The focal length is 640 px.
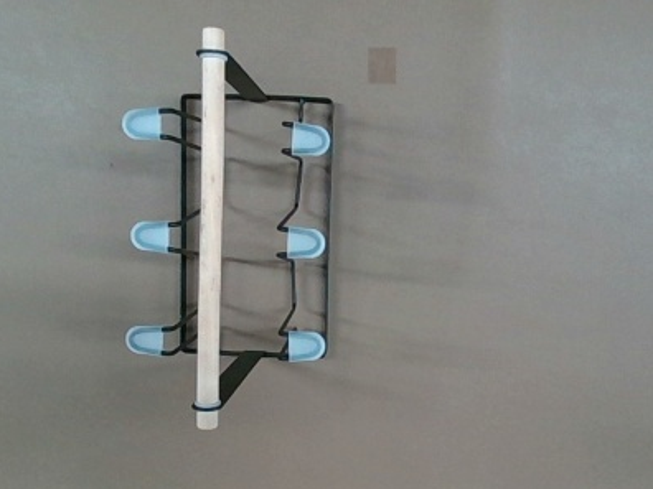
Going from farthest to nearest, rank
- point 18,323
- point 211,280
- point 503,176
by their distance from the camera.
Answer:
1. point 18,323
2. point 503,176
3. point 211,280

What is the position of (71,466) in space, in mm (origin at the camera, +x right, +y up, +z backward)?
(-240, -210, -597)

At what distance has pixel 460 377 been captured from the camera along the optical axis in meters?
0.568

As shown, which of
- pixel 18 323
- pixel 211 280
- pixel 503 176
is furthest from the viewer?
pixel 18 323

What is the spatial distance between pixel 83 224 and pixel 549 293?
42.0 cm

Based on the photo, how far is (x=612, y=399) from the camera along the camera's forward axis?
1.837 ft

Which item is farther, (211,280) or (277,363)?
(277,363)

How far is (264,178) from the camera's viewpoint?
22.40 inches

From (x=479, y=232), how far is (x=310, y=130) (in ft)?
0.697

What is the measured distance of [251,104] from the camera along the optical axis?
566mm

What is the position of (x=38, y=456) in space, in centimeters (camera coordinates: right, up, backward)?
(-27.1, -20.1, -59.8)

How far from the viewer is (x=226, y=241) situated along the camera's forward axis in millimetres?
574

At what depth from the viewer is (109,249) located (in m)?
0.581

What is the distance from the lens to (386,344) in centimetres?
57.1

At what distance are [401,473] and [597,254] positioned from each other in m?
0.267

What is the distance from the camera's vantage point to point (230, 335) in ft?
1.901

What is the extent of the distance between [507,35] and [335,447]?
393mm

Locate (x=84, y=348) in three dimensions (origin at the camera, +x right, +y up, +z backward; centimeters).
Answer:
(-22.1, -9.6, -58.9)

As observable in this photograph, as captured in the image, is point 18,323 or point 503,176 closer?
point 503,176

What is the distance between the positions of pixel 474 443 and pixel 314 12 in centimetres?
40.7

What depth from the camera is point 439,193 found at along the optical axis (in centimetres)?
56.0

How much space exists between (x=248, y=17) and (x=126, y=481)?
435 millimetres

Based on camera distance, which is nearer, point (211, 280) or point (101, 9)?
point (211, 280)
